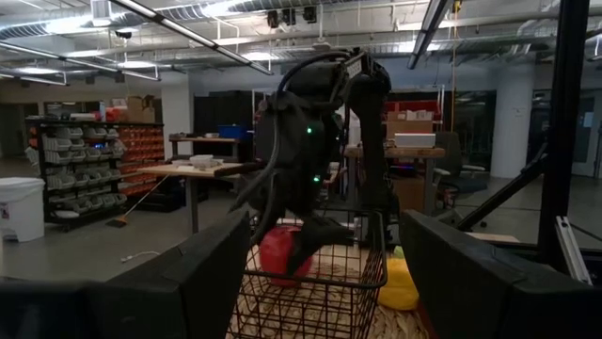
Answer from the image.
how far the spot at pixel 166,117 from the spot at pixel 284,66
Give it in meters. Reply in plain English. 2.30 meters or so.
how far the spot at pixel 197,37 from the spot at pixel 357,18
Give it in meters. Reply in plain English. 2.32 meters or so.
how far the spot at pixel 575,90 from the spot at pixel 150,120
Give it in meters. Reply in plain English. 4.82 meters or so.
